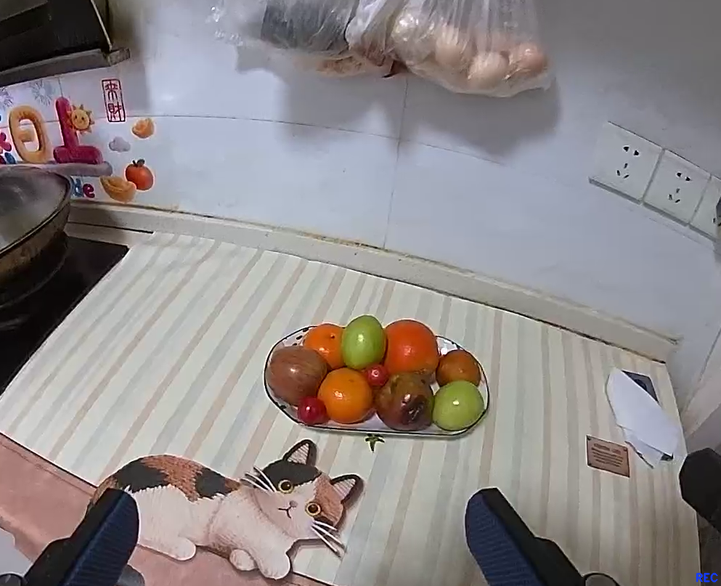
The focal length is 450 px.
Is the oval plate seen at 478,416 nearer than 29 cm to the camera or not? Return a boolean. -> false
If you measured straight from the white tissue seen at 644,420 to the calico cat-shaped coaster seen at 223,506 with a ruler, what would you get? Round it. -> Roughly 56 cm in a straight line.
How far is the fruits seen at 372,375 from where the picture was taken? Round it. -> Estimated at 47 cm.
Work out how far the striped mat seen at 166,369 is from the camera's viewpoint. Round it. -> Roughly 52 cm from the viewpoint.
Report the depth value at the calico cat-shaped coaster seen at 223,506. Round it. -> Roughly 40 cm from the viewpoint.
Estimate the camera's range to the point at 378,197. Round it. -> The depth is 65 cm.
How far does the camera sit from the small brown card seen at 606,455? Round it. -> Looks like 50 cm.
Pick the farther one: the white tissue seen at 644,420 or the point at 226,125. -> The point at 226,125 is the farther one.
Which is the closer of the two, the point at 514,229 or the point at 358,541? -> Pretty sure it's the point at 358,541.
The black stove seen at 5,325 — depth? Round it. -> Estimated at 53 cm.
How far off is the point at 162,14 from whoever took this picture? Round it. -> It's 51 cm away.
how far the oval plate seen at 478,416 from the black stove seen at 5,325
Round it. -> Just about 69 cm.
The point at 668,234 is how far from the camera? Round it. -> I'd estimate 54 cm.
